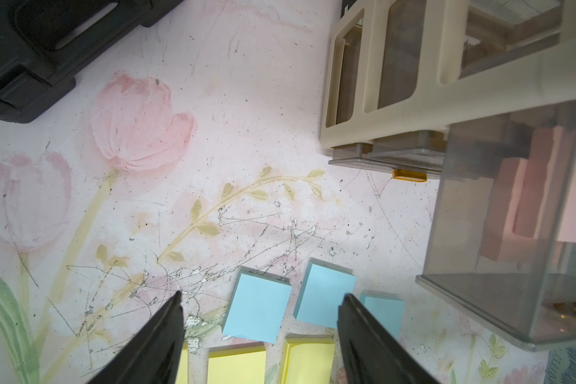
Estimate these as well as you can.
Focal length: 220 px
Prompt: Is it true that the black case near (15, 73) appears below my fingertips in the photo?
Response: no

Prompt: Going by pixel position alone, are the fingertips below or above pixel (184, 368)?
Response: above

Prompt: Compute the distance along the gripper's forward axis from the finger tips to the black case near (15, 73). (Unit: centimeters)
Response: 13.7 centimeters

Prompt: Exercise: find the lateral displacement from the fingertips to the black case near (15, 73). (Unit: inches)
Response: left: 8.0 inches

